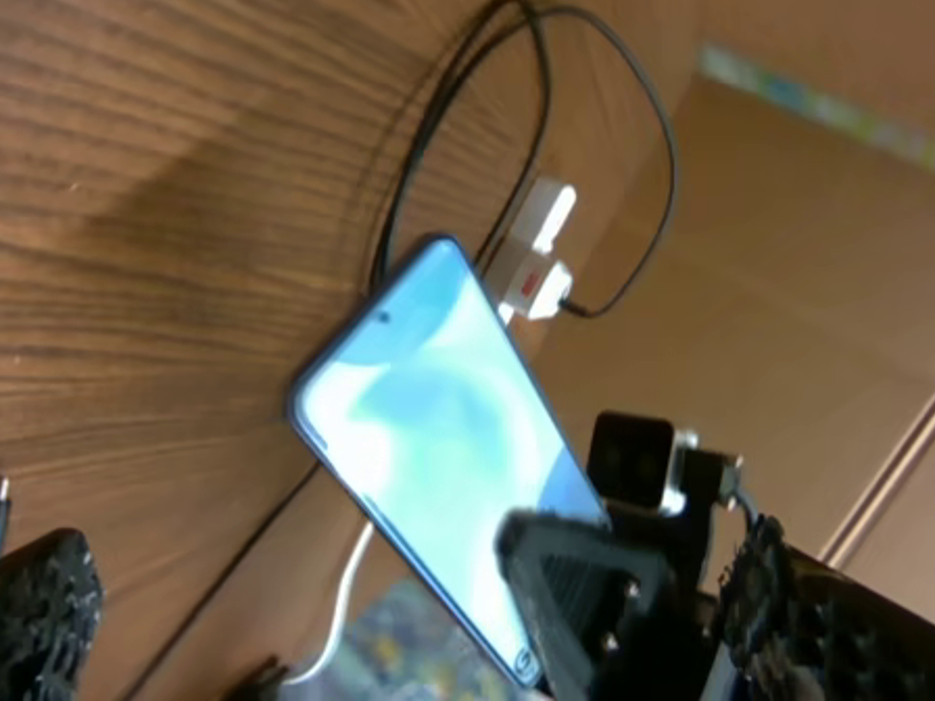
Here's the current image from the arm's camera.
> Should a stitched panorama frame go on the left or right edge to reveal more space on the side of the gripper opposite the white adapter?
Left
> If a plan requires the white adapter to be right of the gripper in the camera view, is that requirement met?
Yes
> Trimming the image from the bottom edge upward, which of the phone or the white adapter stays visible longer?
The white adapter
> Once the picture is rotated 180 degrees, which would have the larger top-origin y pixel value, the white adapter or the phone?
The white adapter
